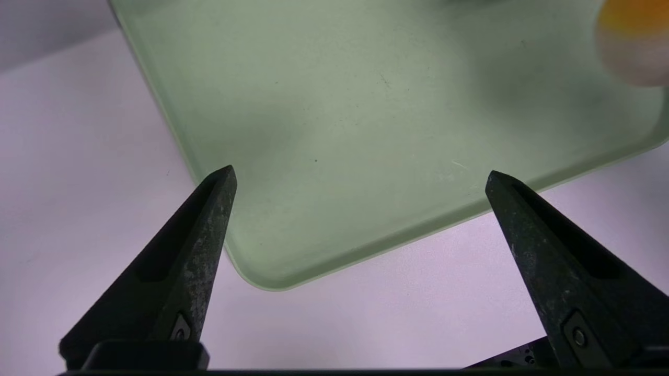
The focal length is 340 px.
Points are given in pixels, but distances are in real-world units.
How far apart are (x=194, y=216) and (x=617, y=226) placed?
1.141 ft

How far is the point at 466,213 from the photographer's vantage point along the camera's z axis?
278mm

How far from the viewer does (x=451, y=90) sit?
26.0 cm

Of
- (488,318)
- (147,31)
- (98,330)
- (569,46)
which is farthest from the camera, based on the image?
(488,318)

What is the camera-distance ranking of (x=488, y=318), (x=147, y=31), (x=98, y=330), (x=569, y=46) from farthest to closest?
1. (x=488, y=318)
2. (x=569, y=46)
3. (x=147, y=31)
4. (x=98, y=330)

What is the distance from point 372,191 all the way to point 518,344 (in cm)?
20.0

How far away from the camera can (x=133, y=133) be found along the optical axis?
251 millimetres

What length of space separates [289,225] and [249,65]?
0.125 metres

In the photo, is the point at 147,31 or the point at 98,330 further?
the point at 147,31

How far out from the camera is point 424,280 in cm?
28.8

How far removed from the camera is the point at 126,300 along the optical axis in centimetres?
7.0

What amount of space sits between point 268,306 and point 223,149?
135 mm

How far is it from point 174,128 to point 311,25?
127 mm

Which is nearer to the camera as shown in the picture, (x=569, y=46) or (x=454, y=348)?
(x=569, y=46)

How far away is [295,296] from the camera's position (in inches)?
11.13

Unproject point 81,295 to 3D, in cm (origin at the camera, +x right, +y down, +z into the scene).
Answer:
(-20.4, 8.6, 27.0)

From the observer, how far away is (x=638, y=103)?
272 millimetres

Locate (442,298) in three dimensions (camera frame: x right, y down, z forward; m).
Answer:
(0.094, 0.094, 0.292)

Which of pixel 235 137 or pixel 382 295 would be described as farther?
pixel 382 295

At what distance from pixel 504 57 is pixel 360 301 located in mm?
227

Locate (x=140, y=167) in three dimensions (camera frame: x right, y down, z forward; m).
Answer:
(-0.148, -0.017, 0.256)

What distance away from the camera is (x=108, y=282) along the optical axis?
27.0cm

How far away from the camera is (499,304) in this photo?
29.7 centimetres
